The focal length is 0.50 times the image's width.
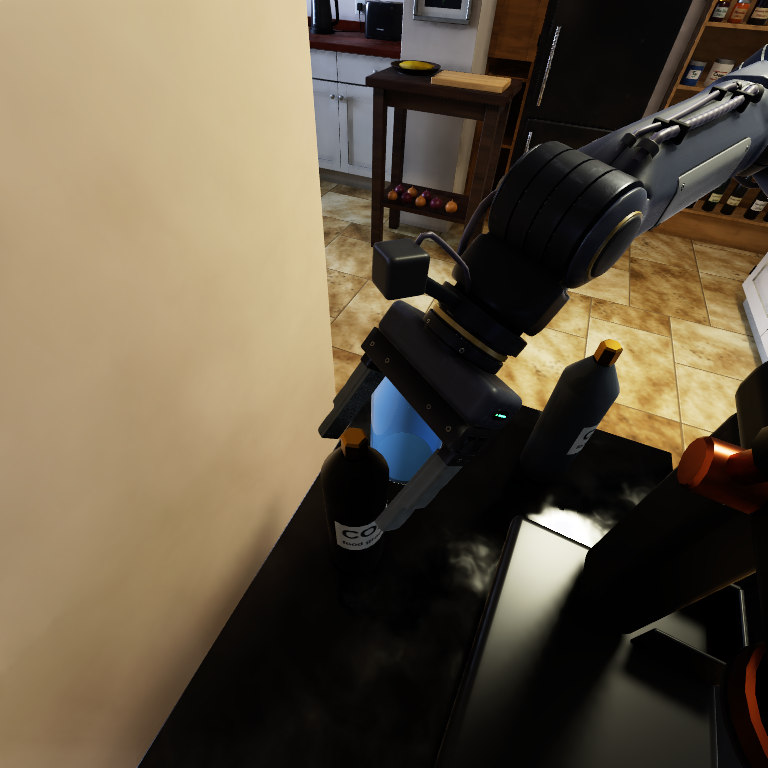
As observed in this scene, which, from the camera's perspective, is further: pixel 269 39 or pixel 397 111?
pixel 397 111

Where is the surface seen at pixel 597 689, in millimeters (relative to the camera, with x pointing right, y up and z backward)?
(183, -262, -345)

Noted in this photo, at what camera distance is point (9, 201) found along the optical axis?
0.909 feet

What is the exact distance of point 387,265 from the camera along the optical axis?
200 millimetres

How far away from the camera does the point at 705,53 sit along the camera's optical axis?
7.883ft

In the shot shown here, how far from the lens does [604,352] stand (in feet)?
1.225

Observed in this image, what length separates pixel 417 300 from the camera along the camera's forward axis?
2.243m

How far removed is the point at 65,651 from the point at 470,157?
3064mm

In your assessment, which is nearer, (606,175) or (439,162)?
(606,175)

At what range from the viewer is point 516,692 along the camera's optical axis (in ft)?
1.121

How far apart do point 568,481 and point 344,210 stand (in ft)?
9.528

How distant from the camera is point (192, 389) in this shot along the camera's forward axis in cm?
50.7

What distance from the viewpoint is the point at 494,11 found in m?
2.193

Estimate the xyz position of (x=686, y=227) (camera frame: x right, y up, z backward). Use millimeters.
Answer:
(2129, 1101, -2838)

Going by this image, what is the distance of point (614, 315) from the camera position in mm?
2215

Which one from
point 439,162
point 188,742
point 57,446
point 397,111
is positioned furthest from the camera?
point 439,162

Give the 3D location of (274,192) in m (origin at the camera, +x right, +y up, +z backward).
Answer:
(-0.145, 0.254, -0.535)

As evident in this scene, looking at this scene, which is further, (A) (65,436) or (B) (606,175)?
(A) (65,436)

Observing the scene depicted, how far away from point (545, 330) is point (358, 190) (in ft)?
6.631

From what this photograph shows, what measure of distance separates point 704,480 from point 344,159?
11.319ft

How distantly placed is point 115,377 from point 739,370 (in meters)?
2.513

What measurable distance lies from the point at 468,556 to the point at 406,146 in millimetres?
2674

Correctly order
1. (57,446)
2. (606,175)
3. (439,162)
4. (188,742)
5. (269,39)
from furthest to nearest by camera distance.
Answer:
(439,162), (269,39), (57,446), (188,742), (606,175)
